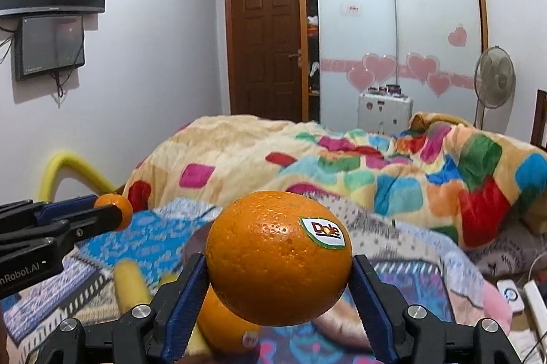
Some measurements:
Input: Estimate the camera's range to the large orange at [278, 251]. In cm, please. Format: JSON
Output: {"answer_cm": 9.1}
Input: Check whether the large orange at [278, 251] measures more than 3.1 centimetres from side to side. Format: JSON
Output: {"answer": true}
